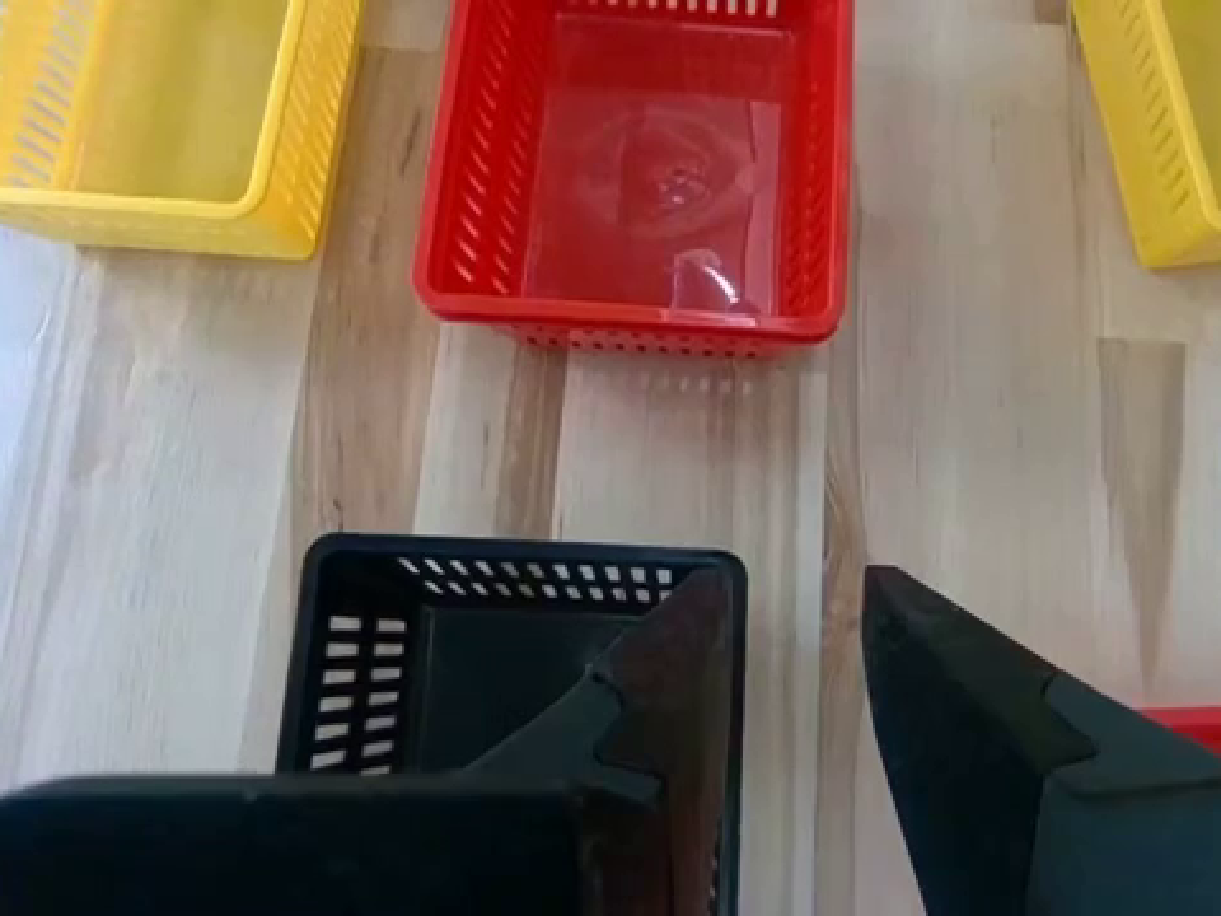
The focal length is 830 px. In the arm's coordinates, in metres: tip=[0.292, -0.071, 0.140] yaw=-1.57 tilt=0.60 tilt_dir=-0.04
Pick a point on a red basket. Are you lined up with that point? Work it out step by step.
Red basket: pixel (637, 225)
Spot straight below the gripper: (752, 646)
Offset right in the picture ≈ -0.040 m
Offset up in the picture ≈ 0.145 m
Picture right, in the arm's axes = (cos(yaw), sin(yaw)) = (cos(-1.57), sin(-1.57)) = (0.001, -1.000)
Picture up, in the arm's axes = (-sin(yaw), cos(yaw)) = (1.000, 0.001)
Move = offset right · picture right + offset up · picture up = -0.040 · (0.001, -1.000) + 0.145 · (1.000, 0.001) = (0.145, 0.040) m
New position = tip + move = (0.292, -0.071) + (0.145, 0.040) = (0.437, -0.031) m
Length of the move = √(0.145² + 0.040²) = 0.150 m
Lined up (within 0.02 m)? 0.150 ≥ 0.02, so no
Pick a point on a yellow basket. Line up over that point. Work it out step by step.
Yellow basket: pixel (128, 118)
Spot straight below the gripper: (752, 646)
Offset right in the picture ≈ -0.224 m
Offset up in the picture ≈ 0.185 m
Picture right, in the arm's axes = (cos(yaw), sin(yaw)) = (cos(-1.57), sin(-1.57)) = (0.001, -1.000)
Picture up, in the arm's axes = (-sin(yaw), cos(yaw)) = (1.000, 0.001)
Move = offset right · picture right + offset up · picture up = -0.224 · (0.001, -1.000) + 0.185 · (1.000, 0.001) = (0.185, 0.224) m
New position = tip + move = (0.292, -0.071) + (0.185, 0.224) = (0.477, 0.153) m
Length of the move = √(0.185² + 0.224²) = 0.291 m
Lined up before moving (within 0.02 m)? 0.291 ≥ 0.02, so no
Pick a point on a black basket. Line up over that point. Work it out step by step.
Black basket: pixel (456, 627)
Spot straight below the gripper: (752, 646)
Offset right in the picture ≈ -0.094 m
Offset up in the picture ≈ 0.006 m
Picture right, in the arm's axes = (cos(yaw), sin(yaw)) = (cos(-1.57), sin(-1.57)) = (0.001, -1.000)
Picture up, in the arm's axes = (-sin(yaw), cos(yaw)) = (1.000, 0.001)
Move = offset right · picture right + offset up · picture up = -0.094 · (0.001, -1.000) + 0.006 · (1.000, 0.001) = (0.006, 0.094) m
New position = tip + move = (0.292, -0.071) + (0.006, 0.094) = (0.298, 0.023) m
Length of the move = √(0.006² + 0.094²) = 0.094 m
Lined up before moving (within 0.02 m)? 0.094 ≥ 0.02, so no
